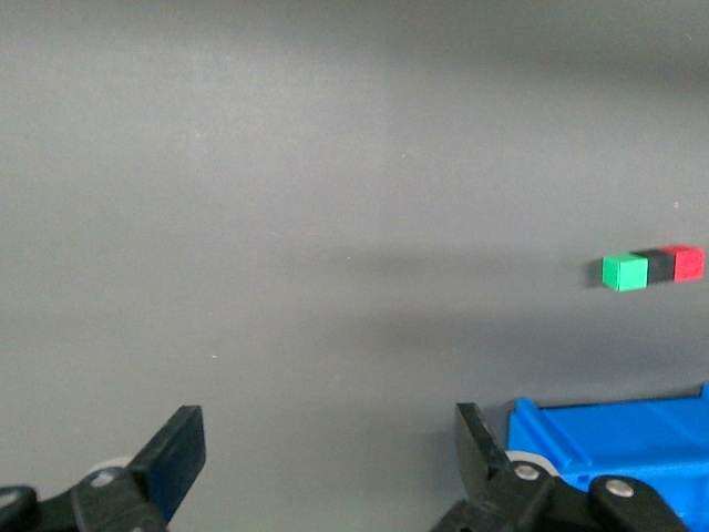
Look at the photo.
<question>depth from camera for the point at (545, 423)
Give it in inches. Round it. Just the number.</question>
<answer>21</answer>
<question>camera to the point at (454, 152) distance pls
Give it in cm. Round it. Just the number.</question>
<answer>50</answer>
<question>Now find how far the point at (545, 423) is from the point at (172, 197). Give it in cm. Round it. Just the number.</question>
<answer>53</answer>
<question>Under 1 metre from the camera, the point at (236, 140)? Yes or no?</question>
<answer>yes</answer>
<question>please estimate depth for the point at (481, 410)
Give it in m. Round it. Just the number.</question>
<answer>0.58</answer>
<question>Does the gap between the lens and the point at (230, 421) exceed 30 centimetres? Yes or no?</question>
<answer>yes</answer>
